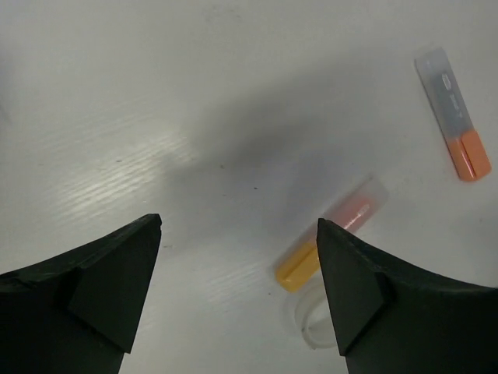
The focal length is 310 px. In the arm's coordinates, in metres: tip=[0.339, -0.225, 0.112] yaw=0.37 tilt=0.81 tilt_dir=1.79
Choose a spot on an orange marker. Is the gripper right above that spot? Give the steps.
Orange marker: at (472, 165)
Where the gripper would land: (223, 200)
Offset right in the picture ~ 0.208 m
Offset up in the picture ~ 0.030 m
Picture right, in the arm's axes = (cos(yaw), sin(yaw)) = (cos(0.37), sin(0.37)) = (0.932, 0.362)
Picture up, in the arm's axes = (-sin(yaw), cos(yaw)) = (-0.362, 0.932)
Move = offset right * picture right + offset up * picture up = 0.208 * (0.932, 0.362) + 0.030 * (-0.362, 0.932) = (0.183, 0.103) m
New position = tip + move = (0.339, -0.225) + (0.183, 0.103) = (0.522, -0.122) m
Length of the move = sqrt(0.183**2 + 0.103**2) = 0.210 m
Lined up (within 0.02 m)? 0.210 >= 0.02, so no
